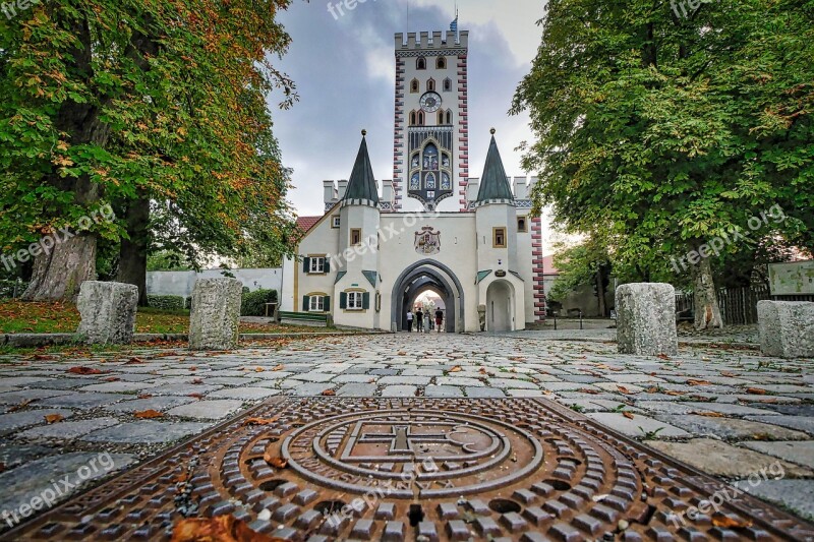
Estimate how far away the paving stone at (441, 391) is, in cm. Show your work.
Edge pixels: (424, 390), (462, 392)
Actual size ≈ 28.5 cm
Size in the image = √((462 − 424)² + (392 − 390)²) = 38 px
Focal length ≈ 390 px
Distance = focal length × actual size / size in the image = 390 × 28.5 / 38 = 292.5 cm
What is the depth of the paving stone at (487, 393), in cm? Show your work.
Edge pixels: (465, 392), (503, 392)
Actual size ≈ 28.1 cm
Size in the image = 503 − 465 = 38 px
Distance = focal length × actual size / size in the image = 390 × 28.1 / 38 = 288.4 cm
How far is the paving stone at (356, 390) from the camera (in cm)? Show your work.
Edge pixels: (337, 390), (375, 390)
Actual size ≈ 28.9 cm
Size in the image = 375 − 337 = 38 px
Distance = focal length × actual size / size in the image = 390 × 28.9 / 38 = 296.6 cm
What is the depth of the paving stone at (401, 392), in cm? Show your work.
Edge pixels: (381, 391), (416, 391)
Actual size ≈ 25.7 cm
Size in the image = 416 − 381 = 35 px
Distance = focal length × actual size / size in the image = 390 × 25.7 / 35 = 286.4 cm
